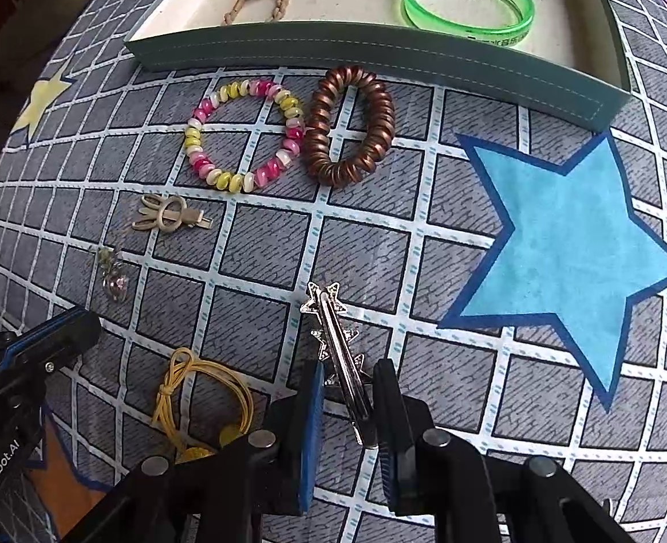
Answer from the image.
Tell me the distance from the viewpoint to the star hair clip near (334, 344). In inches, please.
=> 4.7 inches
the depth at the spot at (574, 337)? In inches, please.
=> 4.7 inches
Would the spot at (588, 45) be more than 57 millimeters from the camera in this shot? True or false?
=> true
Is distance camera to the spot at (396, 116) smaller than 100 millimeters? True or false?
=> false
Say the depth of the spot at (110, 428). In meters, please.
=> 0.152 meters
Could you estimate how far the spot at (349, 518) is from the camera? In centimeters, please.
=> 12.1 centimeters
